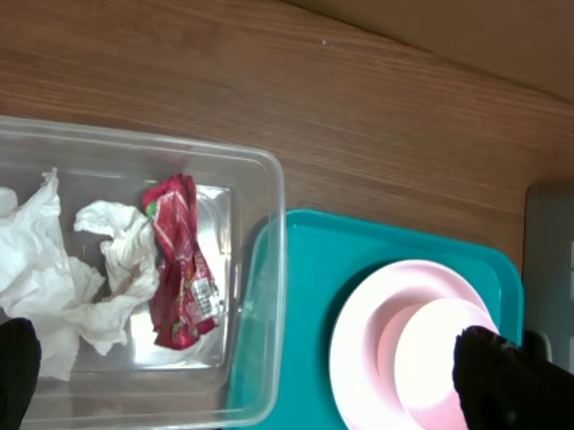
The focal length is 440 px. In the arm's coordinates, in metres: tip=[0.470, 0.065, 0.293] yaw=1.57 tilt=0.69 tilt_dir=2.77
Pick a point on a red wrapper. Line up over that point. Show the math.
Red wrapper: at (183, 307)
Where the gripper would land: (154, 287)
Gap right in the picture ~ 0.023 m
Gap up in the picture ~ -0.014 m
Picture right, in the arm's axes = (cos(yaw), sin(yaw)) = (cos(1.57), sin(1.57)) = (0.001, 1.000)
Picture up, in the arm's axes = (-sin(yaw), cos(yaw)) = (-1.000, 0.001)
Move = gap right * picture right + gap up * picture up = 0.023 * (0.001, 1.000) + (-0.014) * (-1.000, 0.001) = (0.014, 0.023) m
New position = tip + move = (0.470, 0.065) + (0.014, 0.023) = (0.484, 0.088) m
Distance to move = sqrt(0.014**2 + 0.023**2) = 0.027 m
Lined up before the move (within 0.02 m)? 0.027 >= 0.02, so no
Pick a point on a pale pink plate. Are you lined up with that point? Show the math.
Pale pink plate: at (410, 282)
Where the gripper would land: (154, 287)
Gap right in the picture ~ 0.249 m
Gap up in the picture ~ 0.002 m
Picture right, in the arm's axes = (cos(yaw), sin(yaw)) = (cos(1.57), sin(1.57)) = (0.001, 1.000)
Picture up, in the arm's axes = (-sin(yaw), cos(yaw)) = (-1.000, 0.001)
Move = gap right * picture right + gap up * picture up = 0.249 * (0.001, 1.000) + 0.002 * (-1.000, 0.001) = (-0.002, 0.249) m
New position = tip + move = (0.470, 0.065) + (-0.002, 0.249) = (0.468, 0.314) m
Distance to move = sqrt((-0.002)**2 + 0.249**2) = 0.249 m
Lined up (within 0.02 m)? 0.249 >= 0.02, so no
